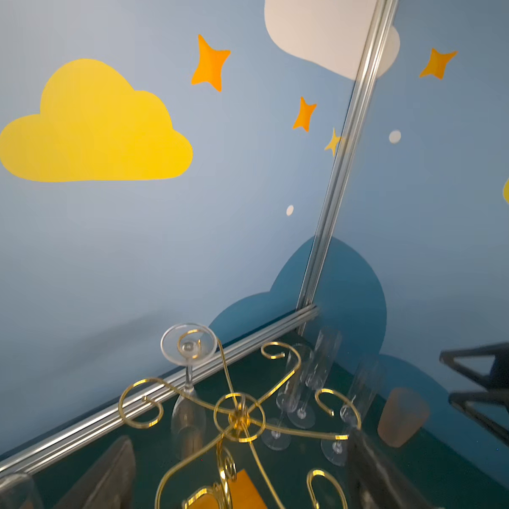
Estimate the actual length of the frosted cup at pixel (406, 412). 12.4 centimeters
